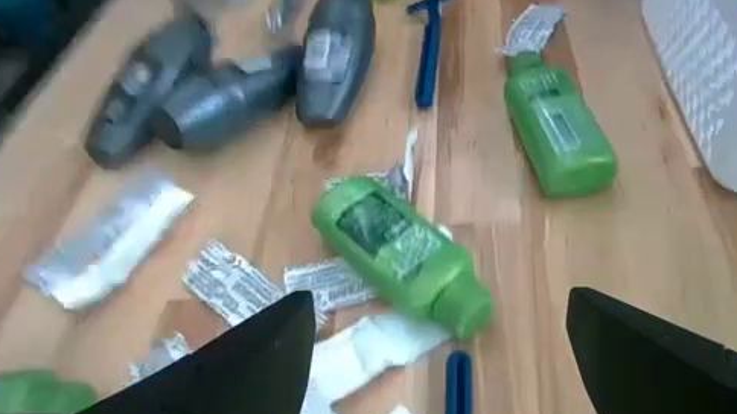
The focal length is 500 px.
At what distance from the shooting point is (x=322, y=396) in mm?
205

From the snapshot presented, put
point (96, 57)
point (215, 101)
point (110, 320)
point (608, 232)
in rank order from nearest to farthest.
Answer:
point (608, 232) < point (110, 320) < point (215, 101) < point (96, 57)

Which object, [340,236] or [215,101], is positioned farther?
[215,101]

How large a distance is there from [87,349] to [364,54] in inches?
8.92

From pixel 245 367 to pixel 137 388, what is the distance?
14 millimetres

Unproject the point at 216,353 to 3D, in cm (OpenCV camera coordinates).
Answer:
(-2.2, 2.2, 7.4)

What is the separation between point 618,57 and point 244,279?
26.2 cm

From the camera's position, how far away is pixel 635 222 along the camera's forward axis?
225 mm

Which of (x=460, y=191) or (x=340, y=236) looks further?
(x=460, y=191)

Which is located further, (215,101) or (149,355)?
(215,101)

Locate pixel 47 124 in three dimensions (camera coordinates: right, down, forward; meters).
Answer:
(-0.231, -0.060, 0.374)

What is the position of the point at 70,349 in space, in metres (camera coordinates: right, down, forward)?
(-0.141, 0.068, 0.242)

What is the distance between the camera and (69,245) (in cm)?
28.7

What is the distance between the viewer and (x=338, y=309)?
0.230m

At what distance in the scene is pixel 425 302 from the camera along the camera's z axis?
208mm

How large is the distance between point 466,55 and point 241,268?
8.03 inches

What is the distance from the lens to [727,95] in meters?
0.205

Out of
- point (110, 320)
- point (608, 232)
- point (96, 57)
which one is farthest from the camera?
point (96, 57)

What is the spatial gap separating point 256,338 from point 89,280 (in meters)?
0.227

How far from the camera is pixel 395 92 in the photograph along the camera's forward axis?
0.323 metres

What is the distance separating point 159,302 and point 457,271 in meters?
0.149

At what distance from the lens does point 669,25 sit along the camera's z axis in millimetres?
271

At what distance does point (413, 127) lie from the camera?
29.8 cm
